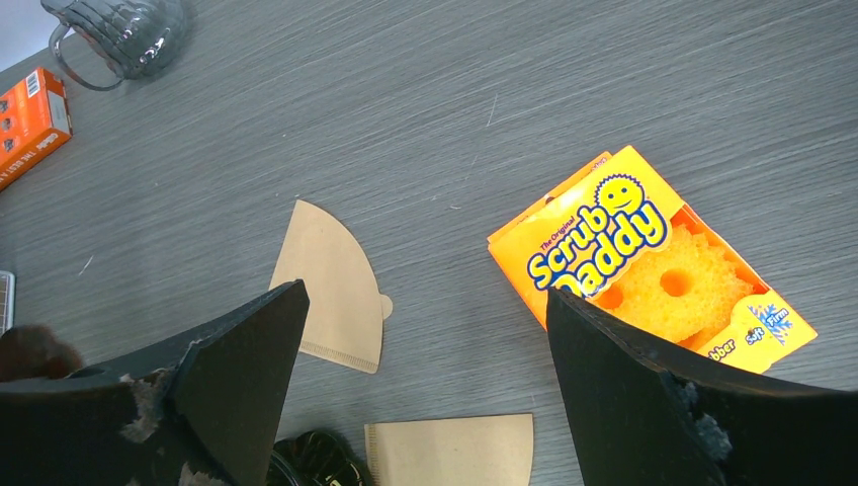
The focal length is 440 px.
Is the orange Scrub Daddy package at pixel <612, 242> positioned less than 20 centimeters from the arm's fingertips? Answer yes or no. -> yes
